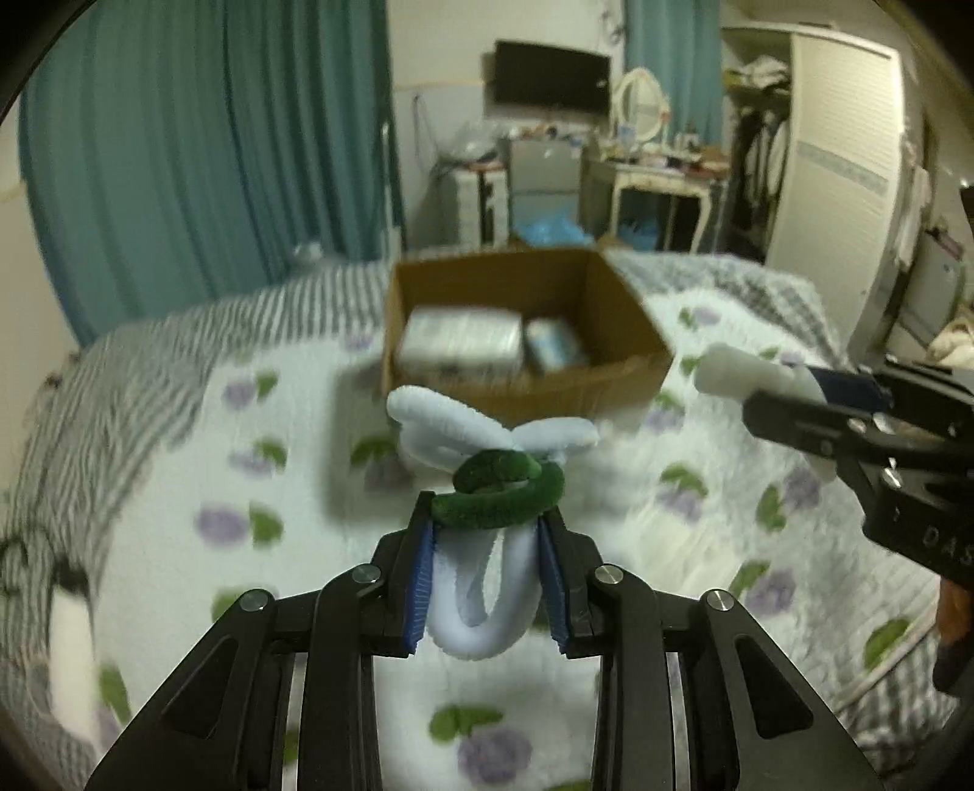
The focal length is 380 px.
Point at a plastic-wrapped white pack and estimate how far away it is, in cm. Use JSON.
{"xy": [444, 341], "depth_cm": 24.9}
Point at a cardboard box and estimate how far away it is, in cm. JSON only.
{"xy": [573, 284], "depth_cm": 40.4}
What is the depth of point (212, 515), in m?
0.214
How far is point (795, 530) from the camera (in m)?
0.221
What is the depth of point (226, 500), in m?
0.236
